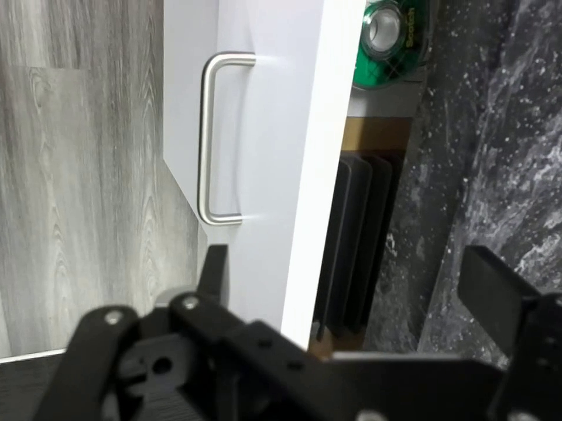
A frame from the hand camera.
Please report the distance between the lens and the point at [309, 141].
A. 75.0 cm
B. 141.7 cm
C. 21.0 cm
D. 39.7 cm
C.
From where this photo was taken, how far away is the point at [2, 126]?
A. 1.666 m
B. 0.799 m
B.
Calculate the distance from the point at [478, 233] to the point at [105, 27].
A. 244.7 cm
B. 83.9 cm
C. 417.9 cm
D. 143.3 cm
B.
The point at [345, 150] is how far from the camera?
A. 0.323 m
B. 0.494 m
A.
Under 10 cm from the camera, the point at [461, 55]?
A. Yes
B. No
B.
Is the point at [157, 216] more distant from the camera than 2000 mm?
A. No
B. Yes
A.
